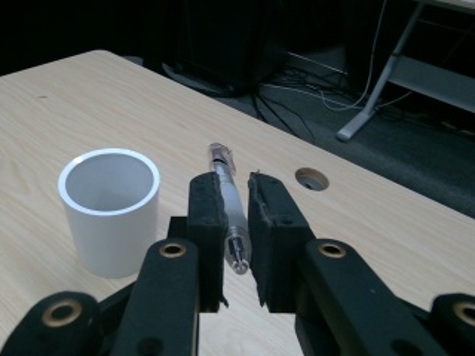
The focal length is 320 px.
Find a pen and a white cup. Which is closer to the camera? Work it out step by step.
Pen: pixel (236, 239), depth ≈ 8.7 cm
White cup: pixel (109, 178), depth ≈ 32.9 cm
Comparison: 8.7 < 32.9
Answer: pen
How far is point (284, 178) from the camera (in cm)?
46.1
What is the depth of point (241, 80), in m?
1.869
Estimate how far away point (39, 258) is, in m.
0.321
